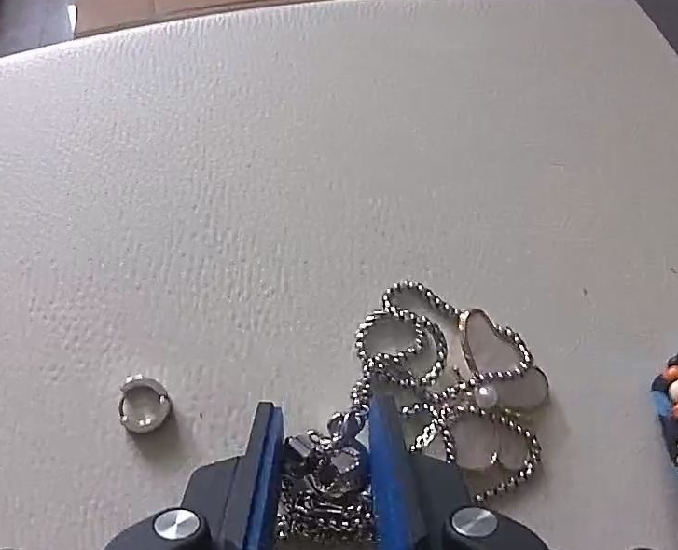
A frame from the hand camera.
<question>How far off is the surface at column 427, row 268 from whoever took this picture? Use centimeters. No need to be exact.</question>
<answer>15 centimeters</answer>
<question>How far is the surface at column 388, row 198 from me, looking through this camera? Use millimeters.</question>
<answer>159 millimeters</answer>
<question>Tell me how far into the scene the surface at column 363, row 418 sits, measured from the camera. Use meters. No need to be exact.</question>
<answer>0.13 meters</answer>
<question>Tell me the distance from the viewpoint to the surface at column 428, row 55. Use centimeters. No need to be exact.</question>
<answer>18 centimeters</answer>
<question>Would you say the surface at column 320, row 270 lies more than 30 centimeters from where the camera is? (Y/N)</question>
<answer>N</answer>
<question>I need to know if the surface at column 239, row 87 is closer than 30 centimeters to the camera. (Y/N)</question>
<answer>Y</answer>
